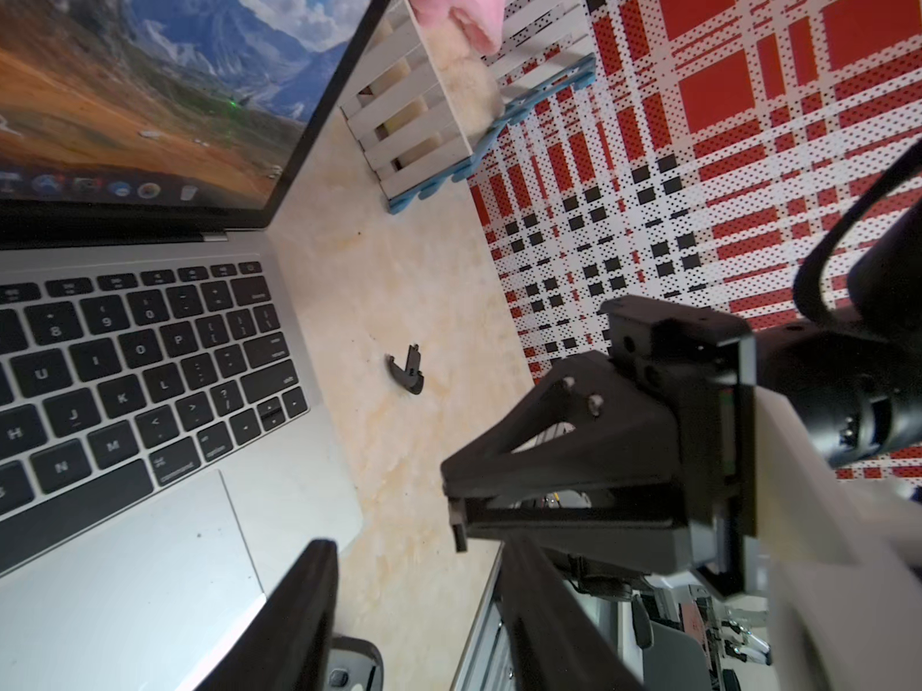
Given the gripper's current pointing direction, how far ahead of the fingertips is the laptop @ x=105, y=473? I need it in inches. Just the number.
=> 2.6
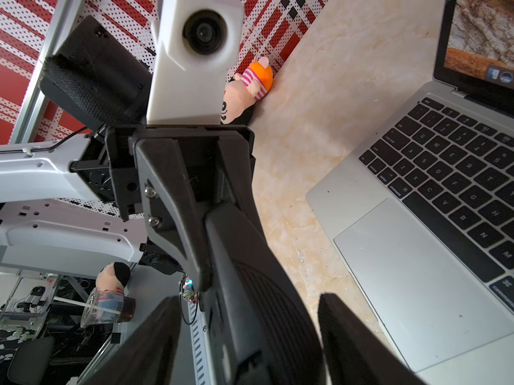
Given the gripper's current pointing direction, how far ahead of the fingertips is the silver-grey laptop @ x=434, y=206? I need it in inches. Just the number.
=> 5.1
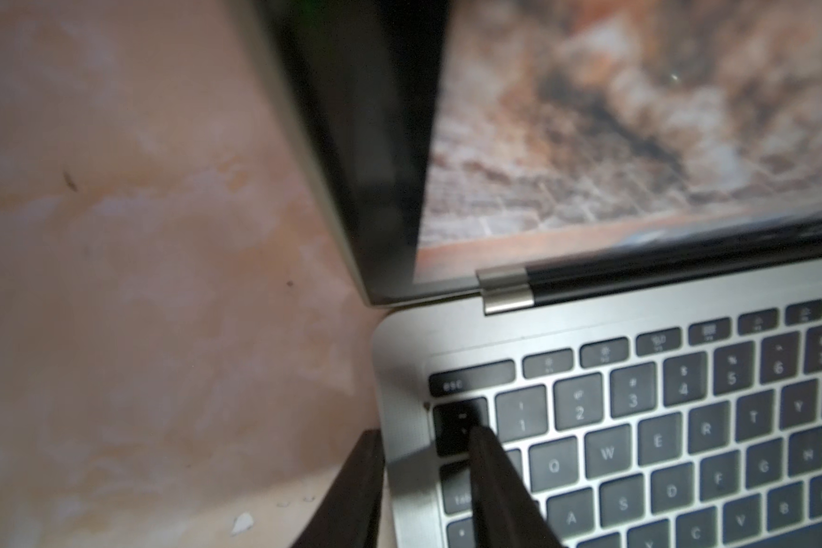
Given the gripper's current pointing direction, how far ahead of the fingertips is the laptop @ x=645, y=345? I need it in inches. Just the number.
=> 0.5
